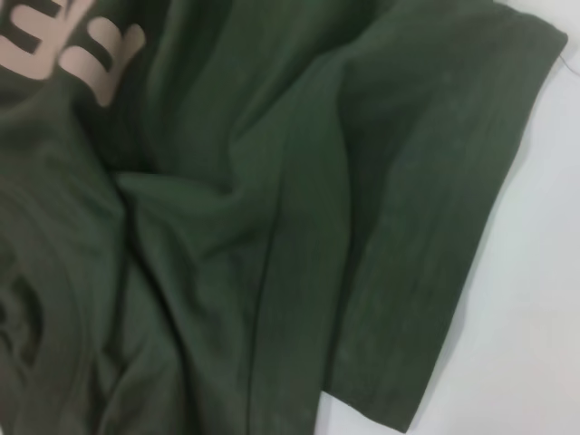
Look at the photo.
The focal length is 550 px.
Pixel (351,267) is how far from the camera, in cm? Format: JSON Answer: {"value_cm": 24.5}
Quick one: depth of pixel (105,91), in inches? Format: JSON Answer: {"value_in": 9.9}
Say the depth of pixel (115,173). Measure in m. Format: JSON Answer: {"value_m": 0.254}
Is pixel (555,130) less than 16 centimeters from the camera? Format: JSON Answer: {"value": false}
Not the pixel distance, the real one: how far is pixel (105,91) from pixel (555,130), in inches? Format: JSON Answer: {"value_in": 7.8}
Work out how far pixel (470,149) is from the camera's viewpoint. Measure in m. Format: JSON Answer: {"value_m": 0.240}
